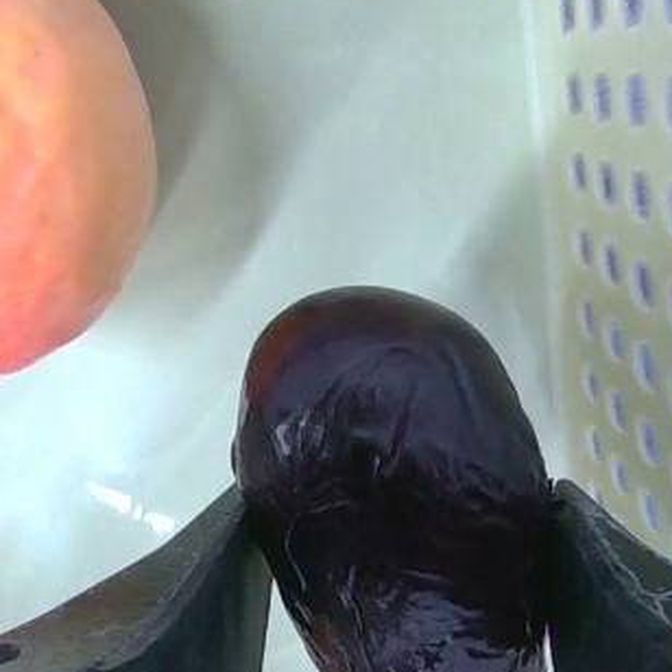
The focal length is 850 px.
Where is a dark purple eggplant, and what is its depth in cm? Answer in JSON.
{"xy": [391, 478], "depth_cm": 11.5}
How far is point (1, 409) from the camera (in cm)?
19.6
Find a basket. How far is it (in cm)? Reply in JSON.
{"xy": [459, 86], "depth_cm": 18.1}
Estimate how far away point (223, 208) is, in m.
0.18
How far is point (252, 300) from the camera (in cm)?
19.3
